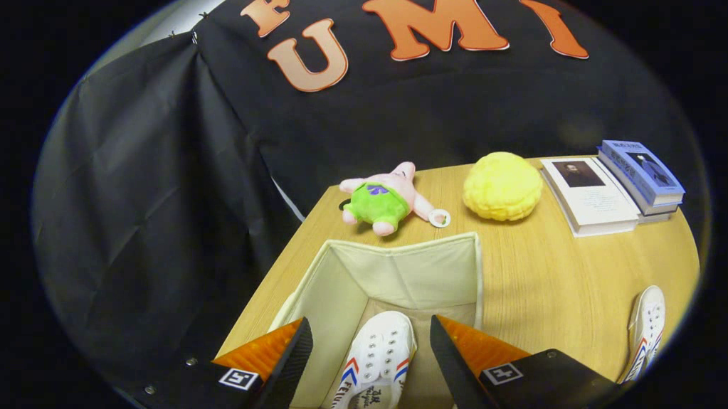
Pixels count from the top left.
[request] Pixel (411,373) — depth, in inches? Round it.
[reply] 8
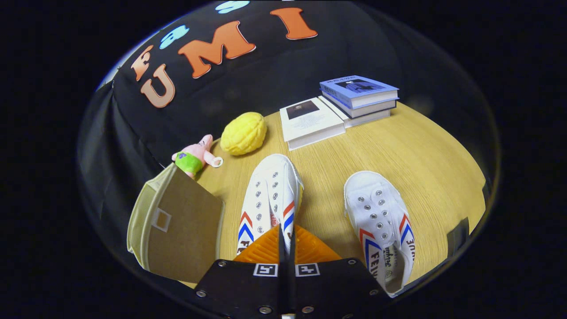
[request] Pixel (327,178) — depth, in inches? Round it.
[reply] 11
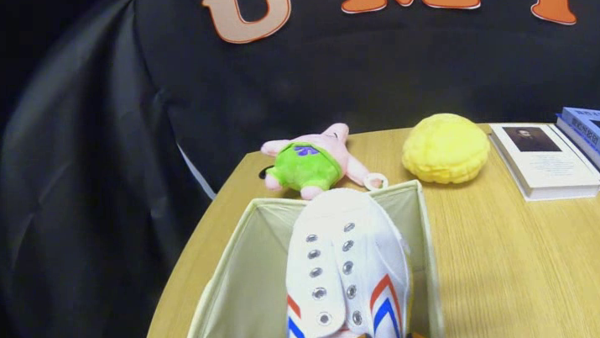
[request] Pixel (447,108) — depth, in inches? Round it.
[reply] 27
